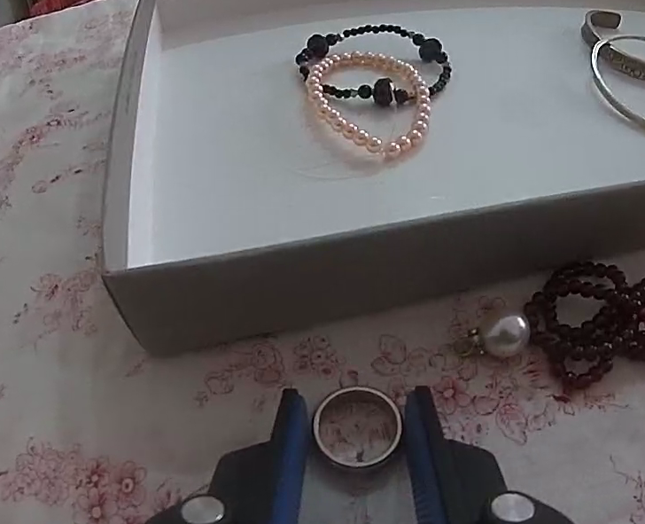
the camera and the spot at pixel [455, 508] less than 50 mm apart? No.
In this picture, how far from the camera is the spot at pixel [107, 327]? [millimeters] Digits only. 148
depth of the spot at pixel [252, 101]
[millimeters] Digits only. 214
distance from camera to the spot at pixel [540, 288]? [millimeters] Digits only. 147
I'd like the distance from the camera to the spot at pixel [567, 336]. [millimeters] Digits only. 132
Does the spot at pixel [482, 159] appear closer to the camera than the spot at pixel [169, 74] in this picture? Yes.
